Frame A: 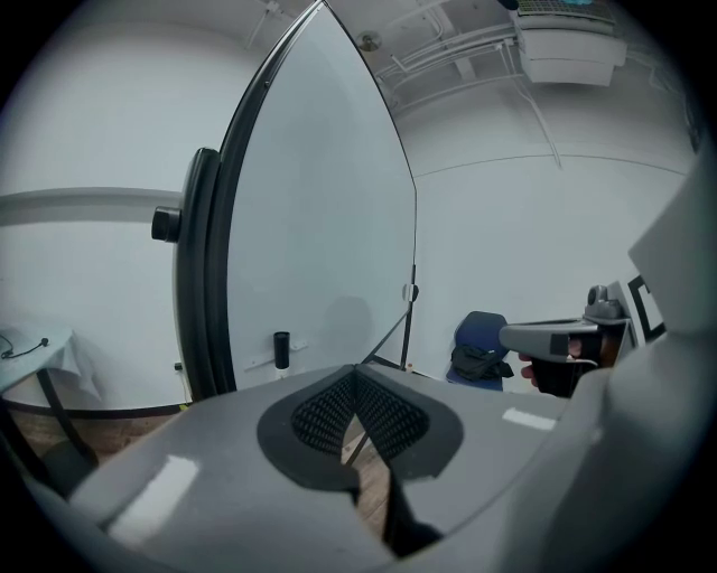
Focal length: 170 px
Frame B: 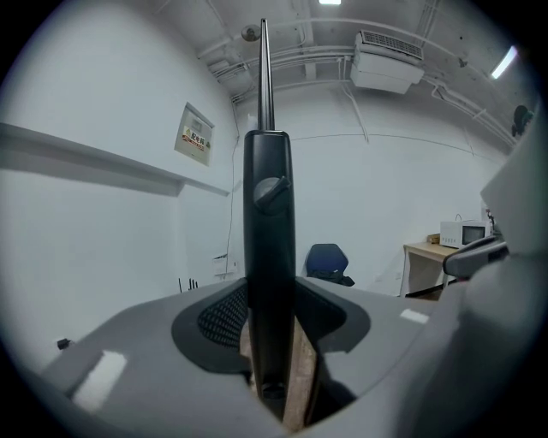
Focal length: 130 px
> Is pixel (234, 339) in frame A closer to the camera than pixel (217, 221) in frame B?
Yes.
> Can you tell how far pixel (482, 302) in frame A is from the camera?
1.2 m.
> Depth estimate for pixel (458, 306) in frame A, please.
1.4 m.
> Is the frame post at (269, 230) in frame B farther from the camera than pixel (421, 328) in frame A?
No.
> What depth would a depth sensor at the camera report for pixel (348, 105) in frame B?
1.3 m.
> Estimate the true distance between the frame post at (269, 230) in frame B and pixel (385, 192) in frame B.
1.8 m.
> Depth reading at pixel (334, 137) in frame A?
0.2 m.
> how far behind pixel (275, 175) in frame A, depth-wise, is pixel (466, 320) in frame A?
1.1 m.
